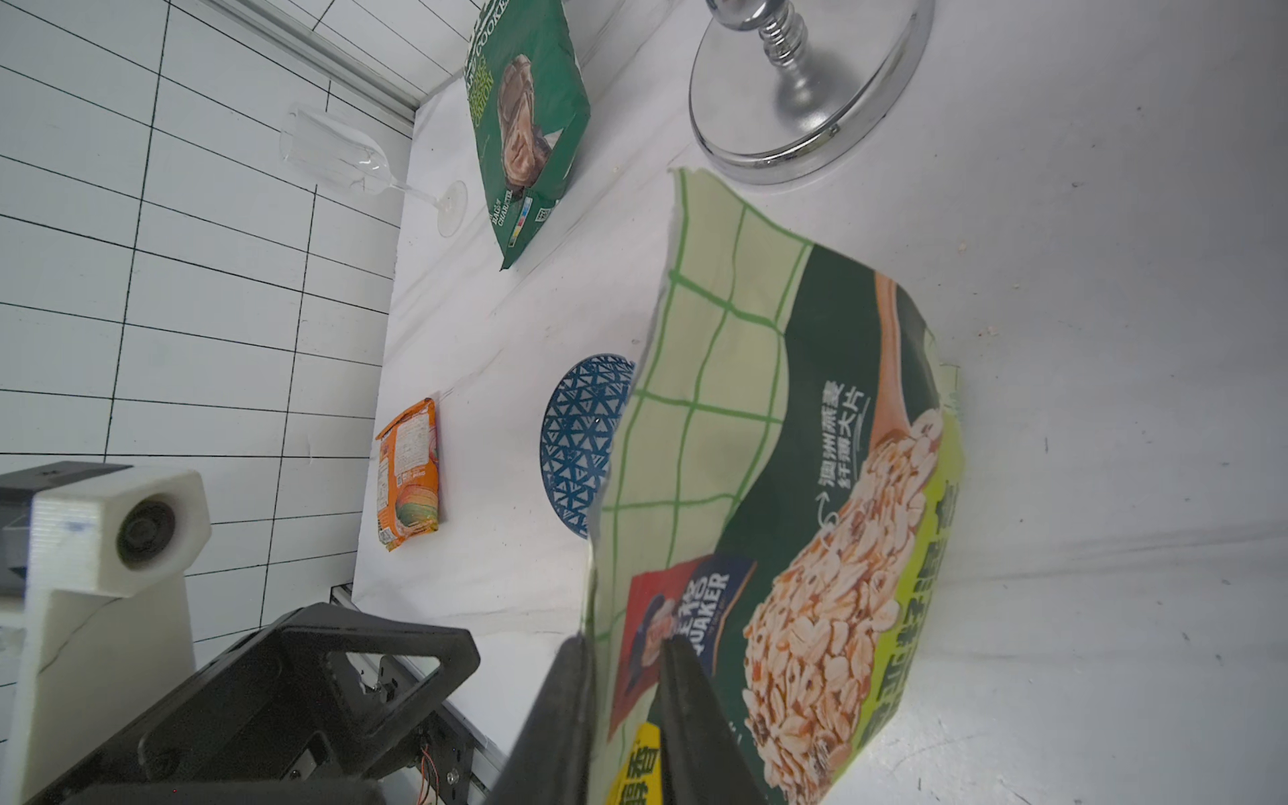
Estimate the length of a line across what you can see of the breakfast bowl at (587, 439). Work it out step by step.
Physical span ≈ 10.8 cm
Opposite edges: (555, 512), (600, 354)
Span in the image = √((600 − 555)² + (512 − 354)²) = 164 px
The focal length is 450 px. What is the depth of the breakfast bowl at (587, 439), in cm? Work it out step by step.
Depth = focal length × physical span / span in the image = 450 × 10.8 / 164 = 29.6 cm
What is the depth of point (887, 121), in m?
0.265
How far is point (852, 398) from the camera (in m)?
0.134
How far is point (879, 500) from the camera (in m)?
0.149
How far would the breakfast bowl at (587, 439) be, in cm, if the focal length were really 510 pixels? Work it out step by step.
Depth = focal length × physical span / span in the image = 510 × 10.8 / 164 = 33.6 cm
